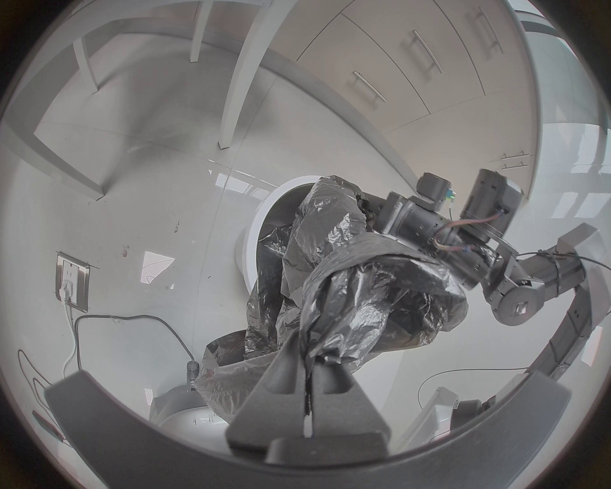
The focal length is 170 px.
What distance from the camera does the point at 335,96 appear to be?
19.44 inches

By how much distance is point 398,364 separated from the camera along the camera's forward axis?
94.8 centimetres

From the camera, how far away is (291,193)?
8.39 inches

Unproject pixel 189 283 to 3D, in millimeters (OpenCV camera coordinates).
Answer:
(-267, 90, 325)

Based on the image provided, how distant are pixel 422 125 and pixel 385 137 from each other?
166 millimetres

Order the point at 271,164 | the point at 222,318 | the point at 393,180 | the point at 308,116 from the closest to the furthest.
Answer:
the point at 222,318
the point at 271,164
the point at 308,116
the point at 393,180

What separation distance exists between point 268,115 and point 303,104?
0.176 metres

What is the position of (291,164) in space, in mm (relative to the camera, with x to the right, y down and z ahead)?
(-42, -248, 479)

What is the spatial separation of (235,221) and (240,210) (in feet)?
0.101

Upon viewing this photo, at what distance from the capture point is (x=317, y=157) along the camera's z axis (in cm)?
53.5

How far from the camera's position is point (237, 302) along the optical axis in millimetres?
385

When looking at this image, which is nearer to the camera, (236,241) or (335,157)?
(236,241)

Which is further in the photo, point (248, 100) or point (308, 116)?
point (308, 116)

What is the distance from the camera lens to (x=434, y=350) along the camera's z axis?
80.8 cm

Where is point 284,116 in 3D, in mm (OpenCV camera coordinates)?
(-69, -428, 463)

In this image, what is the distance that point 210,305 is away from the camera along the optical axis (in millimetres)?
348

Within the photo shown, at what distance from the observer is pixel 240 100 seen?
222mm

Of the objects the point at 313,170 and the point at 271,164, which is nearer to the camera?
the point at 271,164

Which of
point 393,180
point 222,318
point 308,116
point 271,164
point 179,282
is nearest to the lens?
point 179,282

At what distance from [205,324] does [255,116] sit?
1.954 feet

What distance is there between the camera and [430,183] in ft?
0.525

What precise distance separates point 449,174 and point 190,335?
1234 mm

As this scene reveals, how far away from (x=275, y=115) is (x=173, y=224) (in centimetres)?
44.8
